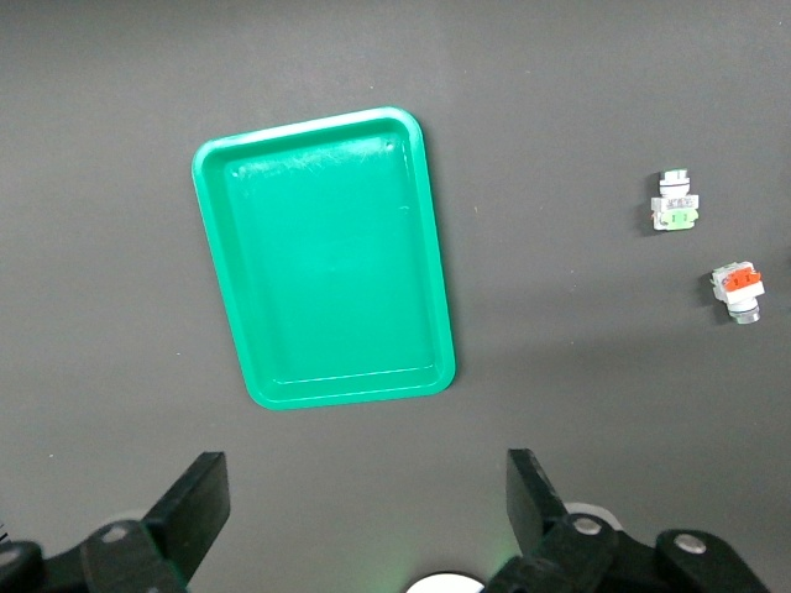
Work out how the tool tip must move in its own frame to touch the empty green tray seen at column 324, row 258.
3 inches left, then 3 inches up, then 17 inches forward
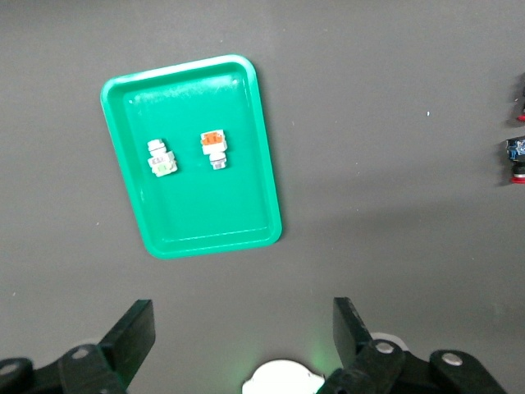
Work out how the tool tip must move in its own frame to touch the green tray seen at column 237, row 181.
2 inches left, then 2 inches up, then 17 inches forward
